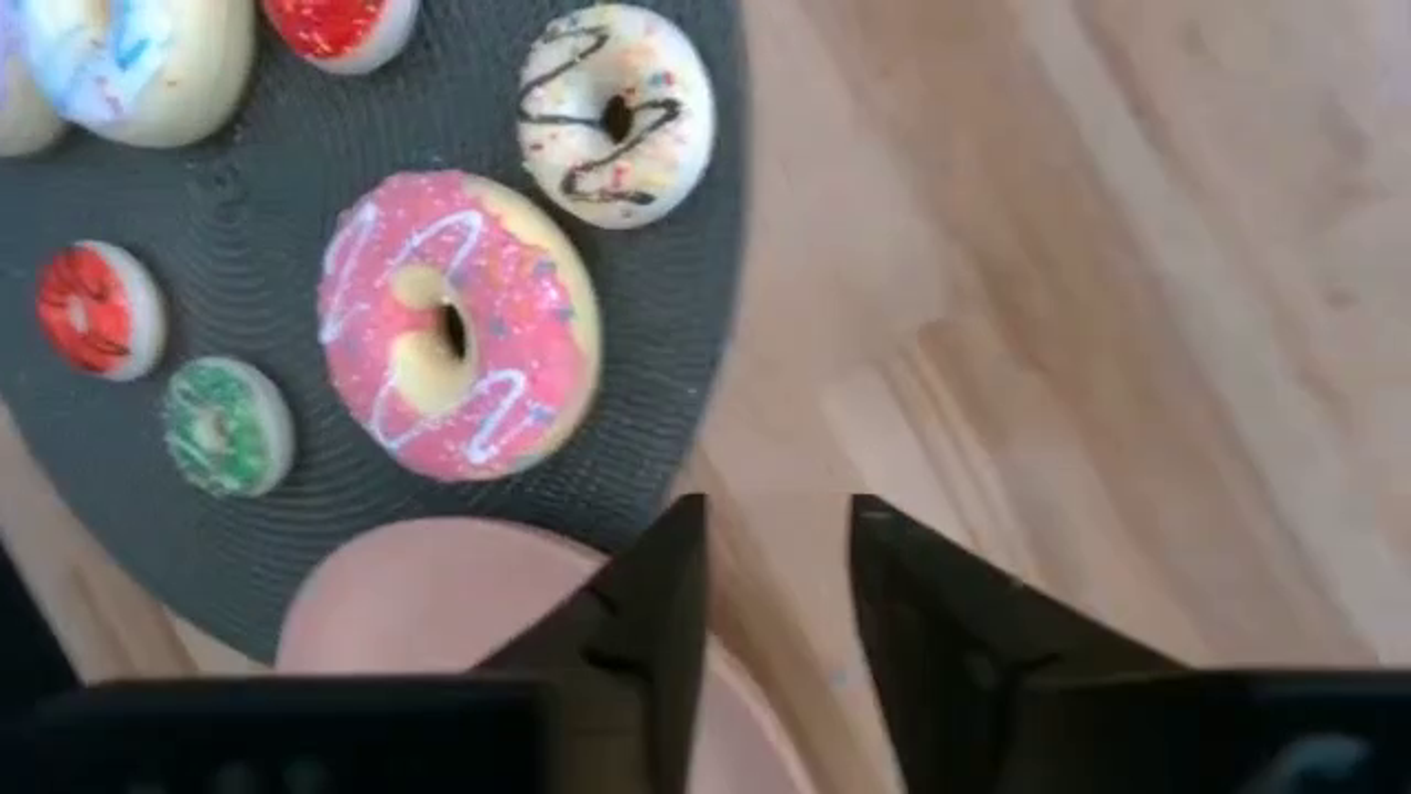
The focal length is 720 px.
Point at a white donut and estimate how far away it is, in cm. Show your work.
Pixel: (614, 80)
Opposite edges: (519, 116), (715, 116)
Apparent span = 715 − 519 = 196 px
Actual span ≈ 4.7 cm
Distance = focal length × actual span / apparent span = 720 × 4.7 / 196 = 17.3 cm
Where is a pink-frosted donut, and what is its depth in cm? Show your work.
Pixel: (457, 305)
Opposite edges: (460, 173), (460, 479)
Apparent span = 479 − 173 = 306 px
Actual span ≈ 7.8 cm
Distance = focal length × actual span / apparent span = 720 × 7.8 / 306 = 18.4 cm
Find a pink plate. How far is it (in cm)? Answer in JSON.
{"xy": [437, 585], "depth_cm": 20.9}
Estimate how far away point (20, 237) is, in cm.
29.0
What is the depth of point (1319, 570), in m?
0.15
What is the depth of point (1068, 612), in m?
0.07
